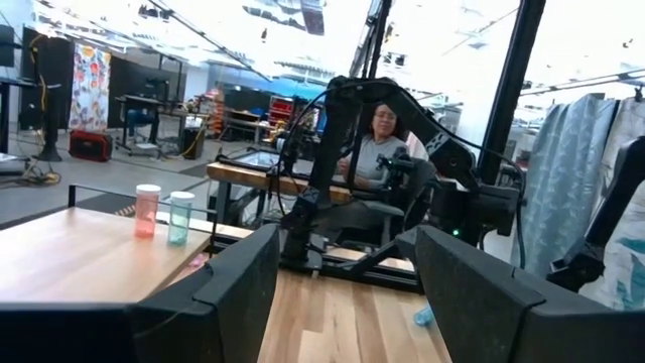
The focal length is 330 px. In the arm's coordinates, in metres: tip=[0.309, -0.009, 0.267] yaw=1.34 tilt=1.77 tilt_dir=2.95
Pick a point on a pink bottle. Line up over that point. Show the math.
Pink bottle: at (148, 191)
Where the gripper would land: below the picture
Offset right in the picture: about -0.217 m
Offset up in the picture: about 0.285 m
Picture right, in the arm's axes = (cos(yaw), sin(yaw)) = (cos(1.34), sin(1.34)) = (0.229, 0.973)
Picture up, in the arm's axes = (-sin(yaw), cos(yaw)) = (-0.973, 0.229)
Move = offset right * picture right + offset up * picture up = -0.217 * (0.229, 0.973) + 0.285 * (-0.973, 0.229) = (-0.327, -0.146) m
Target = tip + move = (0.309, -0.009) + (-0.327, -0.146) = (-0.018, -0.155) m
Length of the move = sqrt((-0.327)^2 + (-0.146)^2) = 0.358 m
Lined up before the move (within 0.02 m)? 0.358 >= 0.02, so no
